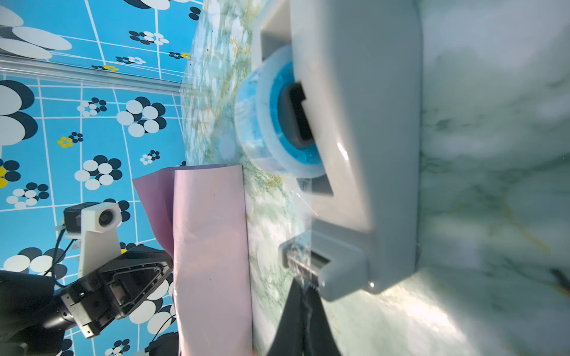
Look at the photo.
<question>Tell me if the spot at pixel [77, 300] is farther away than the spot at pixel [446, 227].</question>
<answer>yes</answer>
<question>how far behind the spot at pixel [296, 68], depth-wise, is the spot at pixel [120, 126]? No need to be exact.</question>
<answer>It's 64 cm farther away.</answer>
<question>For this image, determine the depth of the spot at pixel [324, 171]. No need to be exact.</question>
<answer>Its depth is about 8 cm.</answer>
